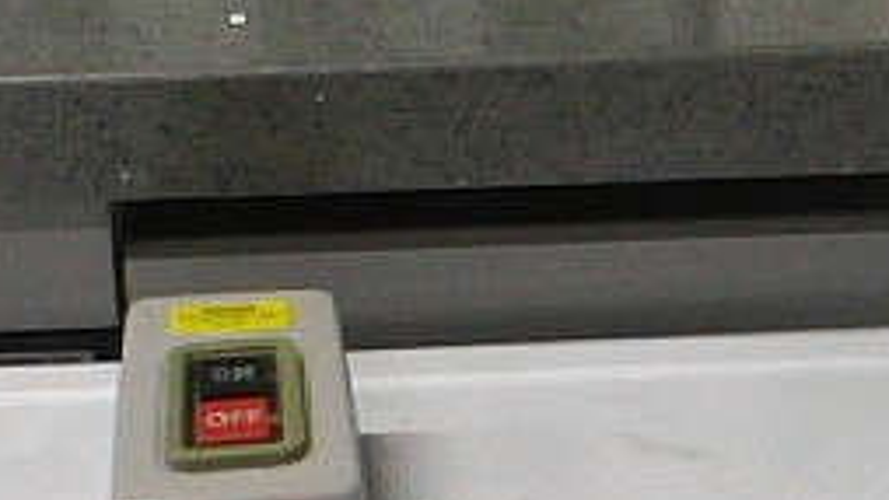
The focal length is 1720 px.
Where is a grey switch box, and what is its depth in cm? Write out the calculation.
Position in the image: (239, 487)
Edges: (112, 494), (358, 460)
Size in pixels = sqrt((358 - 112)**2 + (494 - 460)**2) = 248 px
Physical size ~ 5.6 cm
Depth = focal length * physical size / size in pixels = 1720 * 5.6 / 248 = 38.8 cm
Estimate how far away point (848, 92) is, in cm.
49.9
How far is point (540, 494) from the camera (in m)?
0.463
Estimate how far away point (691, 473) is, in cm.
47.0
